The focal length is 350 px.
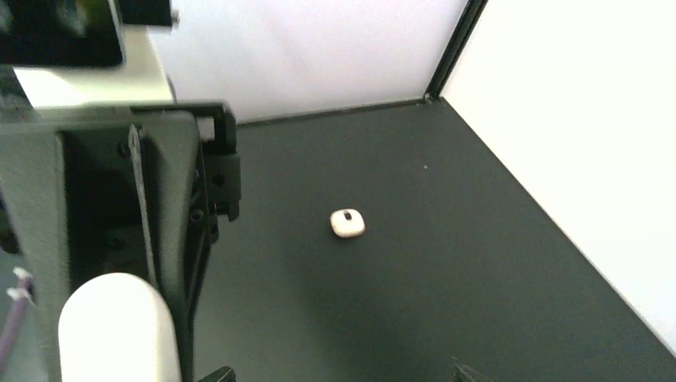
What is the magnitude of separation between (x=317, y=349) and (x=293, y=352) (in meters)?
0.032

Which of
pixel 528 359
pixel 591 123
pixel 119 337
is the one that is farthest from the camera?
pixel 591 123

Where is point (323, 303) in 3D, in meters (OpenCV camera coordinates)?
(-0.016, 0.160, 0.494)

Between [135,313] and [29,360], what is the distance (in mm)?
433

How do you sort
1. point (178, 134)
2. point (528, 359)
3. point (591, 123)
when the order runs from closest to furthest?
point (178, 134), point (528, 359), point (591, 123)

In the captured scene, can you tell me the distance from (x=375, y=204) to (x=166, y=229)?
1.741 feet

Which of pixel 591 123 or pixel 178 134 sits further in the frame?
pixel 591 123

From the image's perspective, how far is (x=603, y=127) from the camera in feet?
1.945

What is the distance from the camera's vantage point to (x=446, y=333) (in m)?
0.501

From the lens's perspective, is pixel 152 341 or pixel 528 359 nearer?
pixel 152 341

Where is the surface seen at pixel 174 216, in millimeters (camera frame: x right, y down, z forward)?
(-53, 8, 115)

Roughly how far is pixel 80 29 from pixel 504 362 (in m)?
0.584

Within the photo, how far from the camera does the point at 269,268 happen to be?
51.1cm

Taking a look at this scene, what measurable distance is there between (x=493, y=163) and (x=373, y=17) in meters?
0.410

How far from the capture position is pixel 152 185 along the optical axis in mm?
115

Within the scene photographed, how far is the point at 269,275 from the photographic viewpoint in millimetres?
504

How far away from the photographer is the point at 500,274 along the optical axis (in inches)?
23.00

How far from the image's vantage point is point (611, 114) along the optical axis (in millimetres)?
579

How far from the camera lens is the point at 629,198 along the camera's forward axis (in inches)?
22.87

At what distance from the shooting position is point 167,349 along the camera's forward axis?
97 millimetres

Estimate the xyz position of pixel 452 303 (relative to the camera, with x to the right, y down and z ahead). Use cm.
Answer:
(18.3, 17.3, 53.2)

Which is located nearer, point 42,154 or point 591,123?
point 42,154

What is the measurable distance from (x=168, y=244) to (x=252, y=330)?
0.383 m
